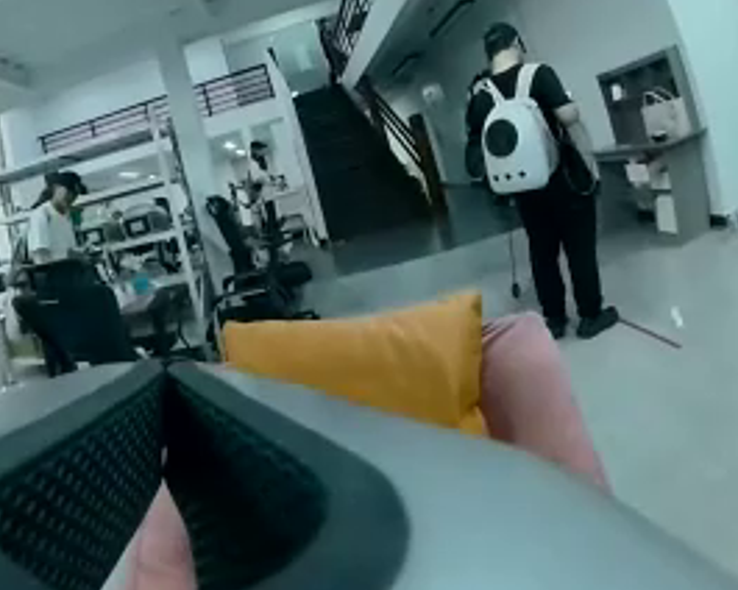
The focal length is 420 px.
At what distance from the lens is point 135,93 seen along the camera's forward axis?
13.682ft

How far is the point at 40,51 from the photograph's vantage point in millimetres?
2340

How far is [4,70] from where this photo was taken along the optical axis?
2.198 meters

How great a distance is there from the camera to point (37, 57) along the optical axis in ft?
7.866

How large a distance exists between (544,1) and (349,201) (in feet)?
10.613

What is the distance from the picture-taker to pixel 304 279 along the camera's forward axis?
3.210 m

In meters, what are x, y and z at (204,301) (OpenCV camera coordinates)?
(-1.243, 0.101, 3.220)

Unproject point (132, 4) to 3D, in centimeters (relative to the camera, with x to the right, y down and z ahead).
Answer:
(-164.0, -216.6, 229.3)

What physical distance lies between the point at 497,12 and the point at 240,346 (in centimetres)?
500.3

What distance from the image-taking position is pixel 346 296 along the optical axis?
12.101 feet

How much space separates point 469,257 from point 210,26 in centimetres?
290.3

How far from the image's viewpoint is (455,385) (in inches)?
23.86

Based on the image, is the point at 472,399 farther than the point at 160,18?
No

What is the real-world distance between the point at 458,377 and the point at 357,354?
0.449 feet

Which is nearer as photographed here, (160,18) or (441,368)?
(441,368)

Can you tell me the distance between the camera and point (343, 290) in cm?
367.5

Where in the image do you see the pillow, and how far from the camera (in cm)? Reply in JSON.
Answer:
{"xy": [371, 360], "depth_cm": 63.8}
